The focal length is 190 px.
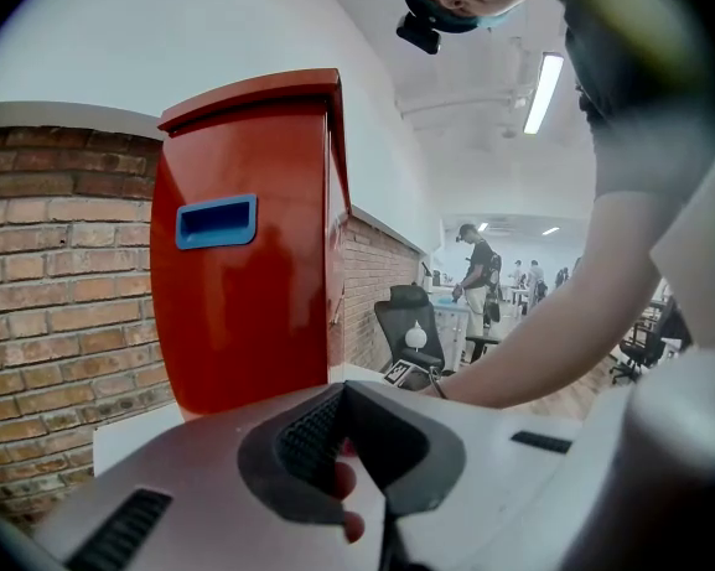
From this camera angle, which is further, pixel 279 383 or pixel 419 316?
pixel 419 316

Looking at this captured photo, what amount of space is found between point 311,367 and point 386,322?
1.159 m

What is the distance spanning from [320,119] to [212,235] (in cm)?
12.4

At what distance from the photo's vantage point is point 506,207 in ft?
8.300

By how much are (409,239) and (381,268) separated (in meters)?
0.560

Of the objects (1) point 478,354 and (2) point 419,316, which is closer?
(1) point 478,354

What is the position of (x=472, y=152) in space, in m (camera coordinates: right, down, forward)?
(1.661, -1.879, 2.143)

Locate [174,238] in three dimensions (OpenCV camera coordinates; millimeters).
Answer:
(-157, -42, 117)

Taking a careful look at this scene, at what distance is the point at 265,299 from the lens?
126 millimetres

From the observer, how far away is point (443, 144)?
219.2 cm

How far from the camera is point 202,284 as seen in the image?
12.2 cm

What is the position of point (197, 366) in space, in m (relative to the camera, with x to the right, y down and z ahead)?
(-0.145, 0.074, 0.129)

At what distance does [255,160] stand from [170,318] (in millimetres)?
160

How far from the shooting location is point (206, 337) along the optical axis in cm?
12.6

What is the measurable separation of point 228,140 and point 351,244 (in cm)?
103.1

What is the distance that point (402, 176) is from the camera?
5.133 ft

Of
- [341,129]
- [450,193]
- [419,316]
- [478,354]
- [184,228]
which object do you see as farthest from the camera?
[450,193]

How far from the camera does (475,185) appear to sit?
2536 millimetres

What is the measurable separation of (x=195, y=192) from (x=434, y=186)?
11.513 feet

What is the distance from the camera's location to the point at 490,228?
3.022m

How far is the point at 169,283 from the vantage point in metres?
0.121

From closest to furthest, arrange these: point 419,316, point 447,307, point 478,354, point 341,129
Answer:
point 341,129, point 478,354, point 419,316, point 447,307

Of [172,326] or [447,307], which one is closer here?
[172,326]
